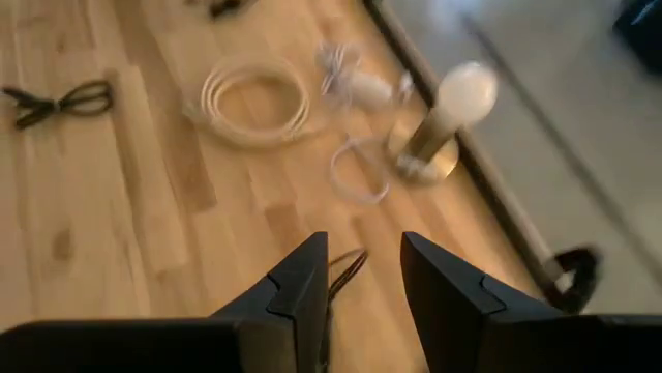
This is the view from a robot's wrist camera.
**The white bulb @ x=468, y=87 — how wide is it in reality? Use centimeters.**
Approx. 5.8 cm

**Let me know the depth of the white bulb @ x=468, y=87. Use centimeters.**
Approx. 33.1 cm

